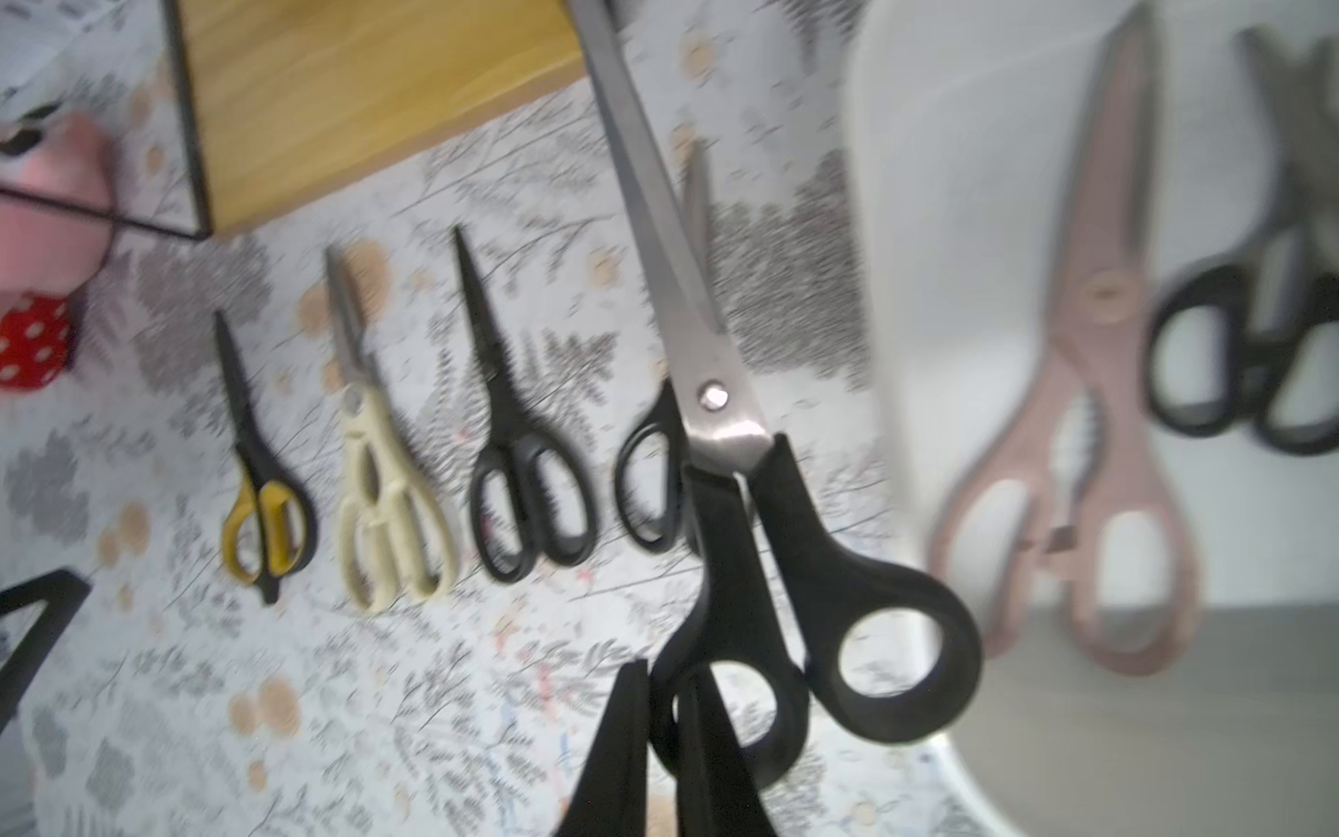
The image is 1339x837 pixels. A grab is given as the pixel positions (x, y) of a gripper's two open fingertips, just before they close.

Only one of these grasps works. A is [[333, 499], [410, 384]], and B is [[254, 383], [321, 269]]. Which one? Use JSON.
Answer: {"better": "A", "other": "misses"}

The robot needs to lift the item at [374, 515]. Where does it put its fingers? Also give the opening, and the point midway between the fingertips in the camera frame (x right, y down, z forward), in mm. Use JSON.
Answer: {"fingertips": [[342, 452], [403, 402]], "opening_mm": 55, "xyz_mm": [-168, 5, 271]}

